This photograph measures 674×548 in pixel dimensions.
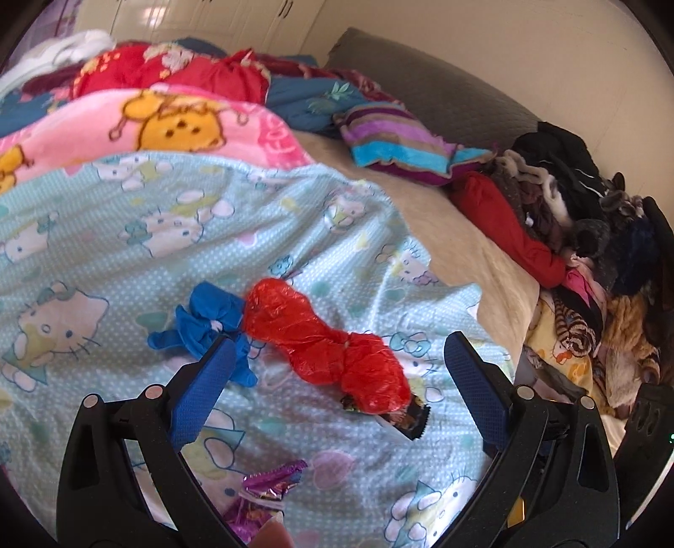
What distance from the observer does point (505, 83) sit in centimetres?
106.1

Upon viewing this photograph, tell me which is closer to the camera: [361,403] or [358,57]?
[361,403]

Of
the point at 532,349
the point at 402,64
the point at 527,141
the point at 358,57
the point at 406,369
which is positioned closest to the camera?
the point at 406,369

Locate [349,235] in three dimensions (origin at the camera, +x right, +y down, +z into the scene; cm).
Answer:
(1.6, -4.2, 32.1)

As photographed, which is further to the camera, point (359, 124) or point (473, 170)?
point (473, 170)

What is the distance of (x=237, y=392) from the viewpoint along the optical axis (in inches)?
6.43

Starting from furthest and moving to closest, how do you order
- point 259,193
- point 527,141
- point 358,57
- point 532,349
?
point 358,57 > point 527,141 > point 532,349 > point 259,193

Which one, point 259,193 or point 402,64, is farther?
point 402,64

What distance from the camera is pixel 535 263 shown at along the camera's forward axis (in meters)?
0.657

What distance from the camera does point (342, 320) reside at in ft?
0.839

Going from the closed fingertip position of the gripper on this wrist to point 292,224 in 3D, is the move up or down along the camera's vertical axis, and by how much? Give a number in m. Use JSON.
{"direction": "up", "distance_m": 0.087}

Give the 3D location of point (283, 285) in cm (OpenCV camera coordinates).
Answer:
(-4.7, 1.5, 22.3)

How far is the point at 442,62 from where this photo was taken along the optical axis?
120.7 cm

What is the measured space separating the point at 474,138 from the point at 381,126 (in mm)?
941

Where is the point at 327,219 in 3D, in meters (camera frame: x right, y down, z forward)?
(-0.013, -0.064, 0.334)

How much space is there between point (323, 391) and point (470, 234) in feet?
2.011

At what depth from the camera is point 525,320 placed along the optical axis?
1.534 ft

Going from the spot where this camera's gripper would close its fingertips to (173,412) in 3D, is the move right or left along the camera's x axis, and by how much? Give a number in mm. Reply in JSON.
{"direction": "left", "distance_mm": 50}

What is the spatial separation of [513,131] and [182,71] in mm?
1484

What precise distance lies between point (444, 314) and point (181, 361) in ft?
0.969

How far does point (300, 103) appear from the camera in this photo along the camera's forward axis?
0.633 meters

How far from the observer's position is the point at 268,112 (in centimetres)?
41.3

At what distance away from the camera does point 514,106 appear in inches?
40.05

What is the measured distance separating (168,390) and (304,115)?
0.766m

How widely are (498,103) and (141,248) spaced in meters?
1.670

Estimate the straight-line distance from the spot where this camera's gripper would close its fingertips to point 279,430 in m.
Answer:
0.096

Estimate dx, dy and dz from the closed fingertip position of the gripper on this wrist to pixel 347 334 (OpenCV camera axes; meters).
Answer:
(0.008, 0.017, 0.069)
